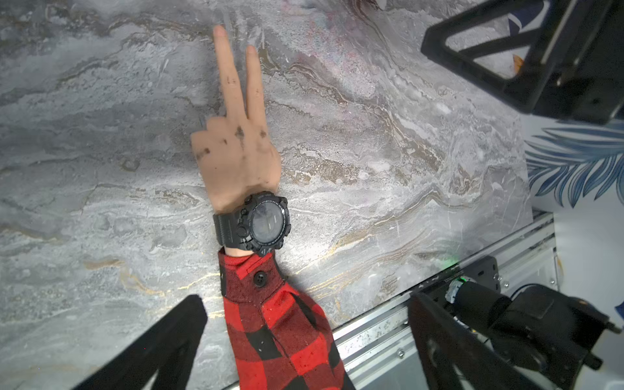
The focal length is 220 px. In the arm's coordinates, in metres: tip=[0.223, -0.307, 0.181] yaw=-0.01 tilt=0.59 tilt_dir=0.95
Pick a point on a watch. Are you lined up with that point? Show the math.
Watch: at (254, 228)
Spot straight below the gripper: (264, 246)
Error right in the picture ≈ -0.008 m
Error up in the picture ≈ 0.016 m
Picture right, in the arm's axes = (cos(yaw), sin(yaw)) = (cos(-0.01), sin(-0.01)) = (1.000, -0.010)
Picture up, in the arm's axes = (-sin(yaw), cos(yaw)) = (0.010, 1.000)
Move = error right × picture right + error up × picture up = -0.008 × (1.000, -0.010) + 0.016 × (0.010, 1.000) = (-0.008, 0.016) m
Target = tip + move = (0.223, -0.307) + (-0.008, 0.016) = (0.215, -0.291) m
Distance to move = √((-0.008)² + 0.016²) = 0.018 m
Lined up (within 0.02 m)? 0.018 < 0.02, so yes
